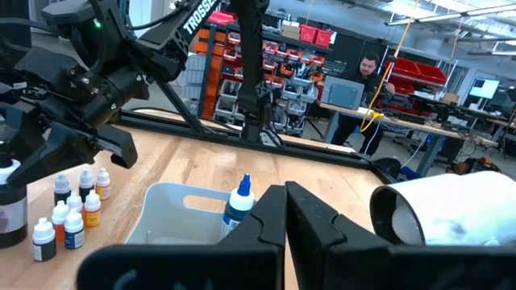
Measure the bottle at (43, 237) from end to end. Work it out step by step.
True span ≈ 4.7 cm
Endpoints: (43, 217), (45, 260)
Apparent span = √((45 − 43)² + (260 − 217)²) = 43 px
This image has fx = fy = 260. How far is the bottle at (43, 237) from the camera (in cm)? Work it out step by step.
Depth = focal length × true span ÷ apparent span = 260 × 4.7 ÷ 43 = 28.4 cm
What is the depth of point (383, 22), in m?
4.25
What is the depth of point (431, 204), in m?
0.30
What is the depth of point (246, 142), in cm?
70.0
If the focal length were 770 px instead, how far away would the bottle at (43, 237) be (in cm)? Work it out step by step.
Depth = focal length × true span ÷ apparent span = 770 × 4.7 ÷ 43 = 84.2 cm
